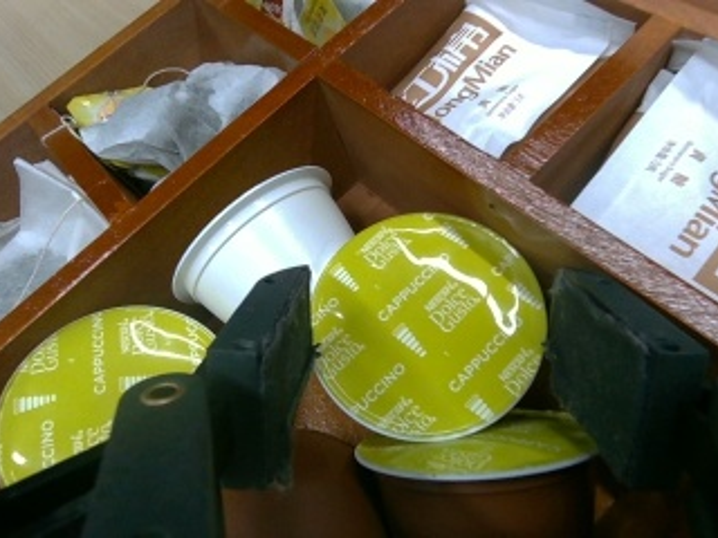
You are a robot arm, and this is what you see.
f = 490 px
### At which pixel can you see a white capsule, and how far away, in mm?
(261, 240), 115 millimetres

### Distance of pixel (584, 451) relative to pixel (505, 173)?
About 57 millimetres.

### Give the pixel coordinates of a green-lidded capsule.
(431, 303)

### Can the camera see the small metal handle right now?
nope

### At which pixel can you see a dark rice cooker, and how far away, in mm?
I can't find the dark rice cooker in this picture.

